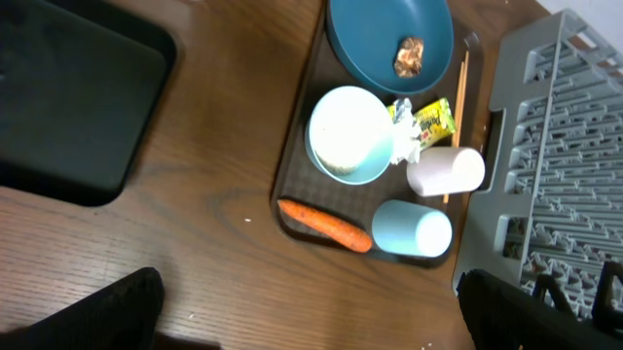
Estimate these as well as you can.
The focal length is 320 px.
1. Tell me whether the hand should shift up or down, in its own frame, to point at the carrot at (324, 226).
down
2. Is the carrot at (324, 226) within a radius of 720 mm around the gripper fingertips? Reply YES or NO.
YES
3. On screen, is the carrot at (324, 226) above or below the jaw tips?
above
